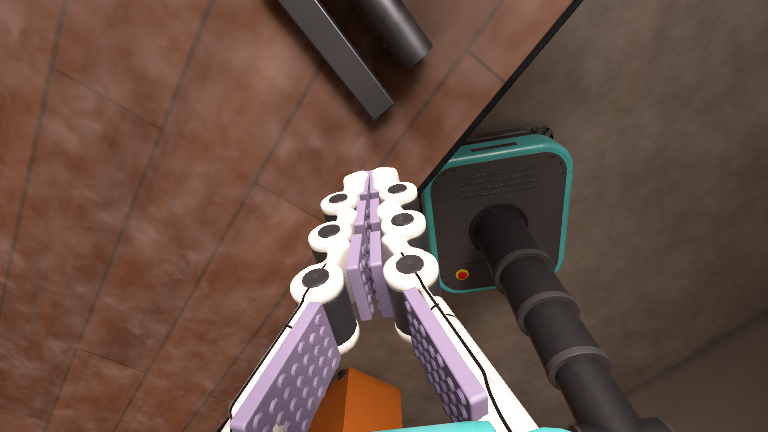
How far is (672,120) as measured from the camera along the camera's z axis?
1217mm

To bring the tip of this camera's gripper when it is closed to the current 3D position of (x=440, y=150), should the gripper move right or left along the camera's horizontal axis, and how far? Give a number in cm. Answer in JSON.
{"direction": "right", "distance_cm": 6.3}

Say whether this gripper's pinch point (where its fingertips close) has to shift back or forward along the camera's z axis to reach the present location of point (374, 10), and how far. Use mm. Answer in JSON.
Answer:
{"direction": "forward", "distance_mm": 115}

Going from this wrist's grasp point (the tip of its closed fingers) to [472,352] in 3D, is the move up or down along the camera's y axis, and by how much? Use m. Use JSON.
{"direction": "down", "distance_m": 0.030}

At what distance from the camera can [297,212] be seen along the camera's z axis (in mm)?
388

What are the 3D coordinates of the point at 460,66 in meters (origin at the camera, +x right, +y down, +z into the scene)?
(0.070, -0.137, 0.313)

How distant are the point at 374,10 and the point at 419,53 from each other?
47 mm

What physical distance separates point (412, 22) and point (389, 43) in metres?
0.024

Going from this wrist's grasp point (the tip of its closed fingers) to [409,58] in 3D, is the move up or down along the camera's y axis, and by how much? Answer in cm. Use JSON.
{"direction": "up", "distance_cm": 12.6}

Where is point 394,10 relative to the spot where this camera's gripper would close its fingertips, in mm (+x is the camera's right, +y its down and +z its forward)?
(13, -156, 115)

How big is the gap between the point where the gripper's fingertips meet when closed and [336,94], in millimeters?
212

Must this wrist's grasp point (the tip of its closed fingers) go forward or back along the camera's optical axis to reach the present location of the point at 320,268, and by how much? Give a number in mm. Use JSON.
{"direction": "back", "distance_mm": 53}

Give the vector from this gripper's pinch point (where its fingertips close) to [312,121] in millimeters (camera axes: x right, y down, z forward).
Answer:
(-66, -90, 188)

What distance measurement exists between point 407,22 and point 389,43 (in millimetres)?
21

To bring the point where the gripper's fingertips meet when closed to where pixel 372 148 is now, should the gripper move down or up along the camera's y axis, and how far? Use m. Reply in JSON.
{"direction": "up", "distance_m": 0.066}

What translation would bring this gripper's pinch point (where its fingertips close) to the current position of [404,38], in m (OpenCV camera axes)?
(0.021, -0.139, 0.124)

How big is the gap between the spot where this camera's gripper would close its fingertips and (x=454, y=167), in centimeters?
93.5

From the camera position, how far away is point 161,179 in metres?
0.367

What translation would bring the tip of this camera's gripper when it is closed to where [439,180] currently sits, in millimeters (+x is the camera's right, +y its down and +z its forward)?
(178, -107, 918)

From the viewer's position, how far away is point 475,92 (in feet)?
1.065
